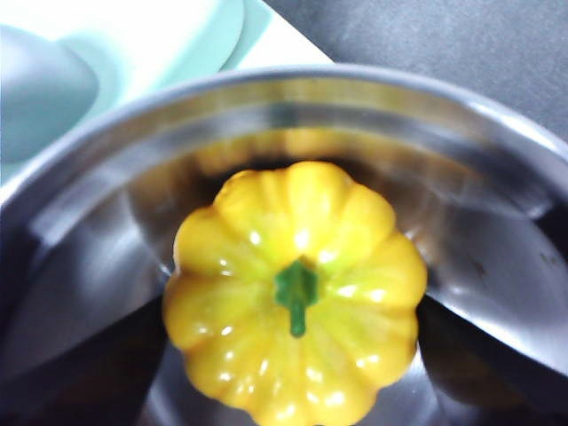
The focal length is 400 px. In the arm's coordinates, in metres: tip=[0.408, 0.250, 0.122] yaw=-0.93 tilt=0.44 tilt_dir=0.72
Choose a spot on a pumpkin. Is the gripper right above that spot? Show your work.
Pumpkin: at (295, 291)
Where the gripper would land: (294, 307)
Offset right in the picture ≈ 0.001 m
Offset up in the picture ≈ 0.008 m
Picture right, in the arm's axes = (cos(yaw), sin(yaw)) = (cos(-0.93), sin(-0.93)) = (0.598, -0.802)
Picture up, in the arm's axes = (-sin(yaw), cos(yaw)) = (0.802, 0.598)
Move = offset right * picture right + offset up * picture up = 0.001 * (0.598, -0.802) + 0.008 * (0.802, 0.598) = (0.007, 0.004) m
Goal = tip + move = (0.408, 0.250) + (0.007, 0.004) = (0.415, 0.254) m
Distance to move = sqrt(0.007^2 + 0.004^2) = 0.008 m
Lined up (within 0.02 m)? 0.008 < 0.02, so yes
